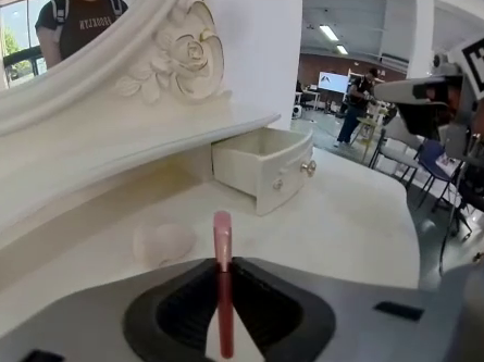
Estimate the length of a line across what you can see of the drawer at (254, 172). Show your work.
Real span: about 14.6 cm
Endpoints: (214, 177), (314, 166)
Span in the image = sqrt((314 - 214)^2 + (177 - 166)^2) = 101 px
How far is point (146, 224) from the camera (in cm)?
18.5
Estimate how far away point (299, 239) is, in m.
0.164
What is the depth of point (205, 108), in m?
0.310
